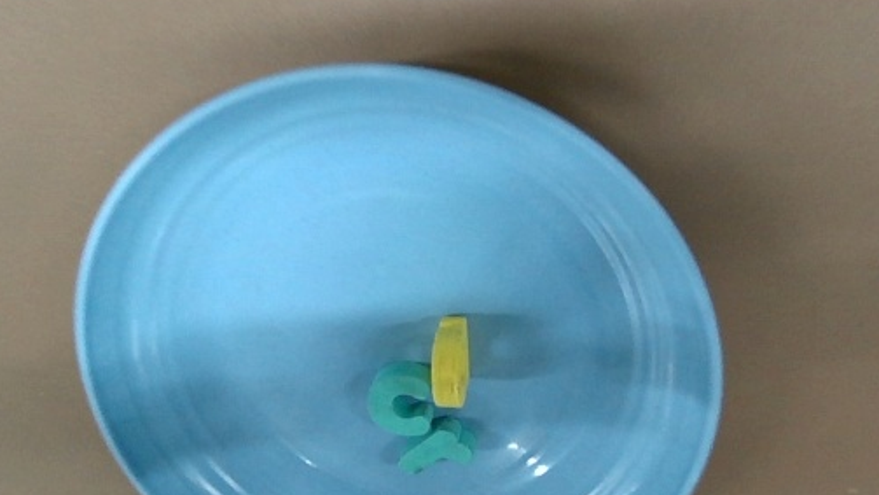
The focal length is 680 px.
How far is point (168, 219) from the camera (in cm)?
20.6
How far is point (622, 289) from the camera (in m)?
0.198
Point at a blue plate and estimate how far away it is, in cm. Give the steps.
Location: (285, 245)
Edges: (87, 243), (707, 450)
Size in pixels = √((707 - 87)² + (450 - 243)²) = 654 px
Physical size ≈ 19.3 cm
Distance from the camera = focal length · physical size / size in pixels = 680 · 19.3 / 654 = 20.1 cm
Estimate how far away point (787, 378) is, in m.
0.212
